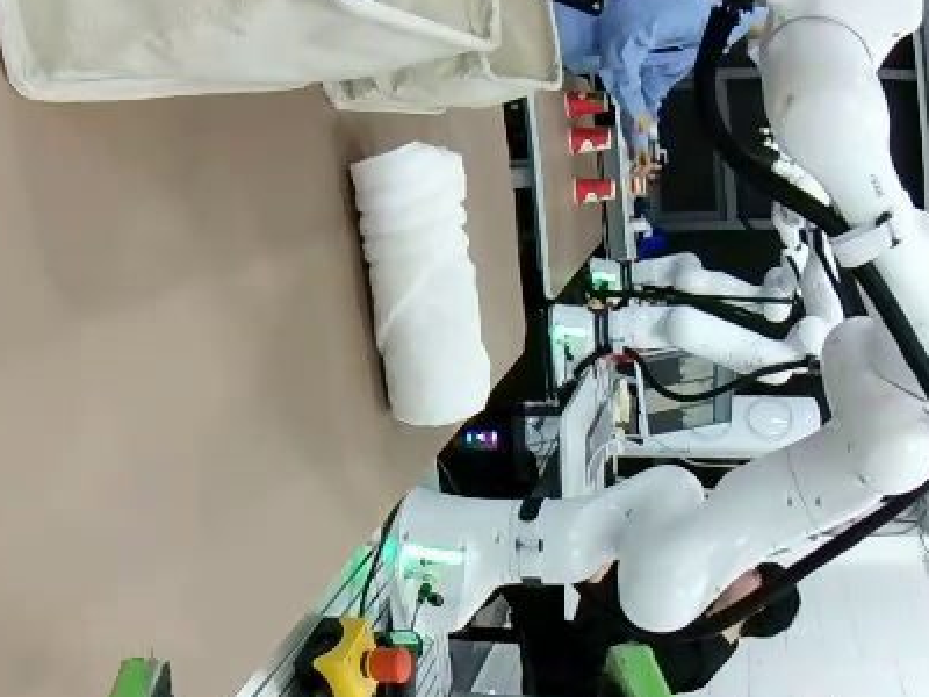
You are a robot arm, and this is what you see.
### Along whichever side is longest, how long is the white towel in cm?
20.8 cm

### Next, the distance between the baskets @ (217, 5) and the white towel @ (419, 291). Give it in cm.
35.0 cm

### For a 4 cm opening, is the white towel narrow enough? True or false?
false

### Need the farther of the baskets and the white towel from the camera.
the white towel

